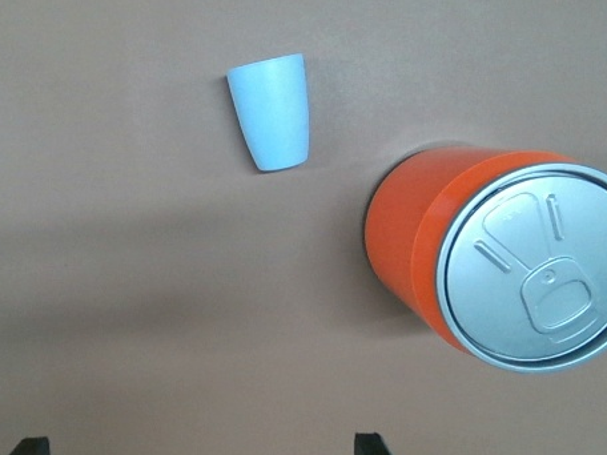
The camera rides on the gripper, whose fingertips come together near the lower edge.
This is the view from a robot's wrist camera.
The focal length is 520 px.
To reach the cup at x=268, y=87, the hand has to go right.
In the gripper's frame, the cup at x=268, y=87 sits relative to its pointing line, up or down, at 18.3 centimeters up.
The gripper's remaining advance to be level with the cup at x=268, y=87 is 36.0 centimeters.
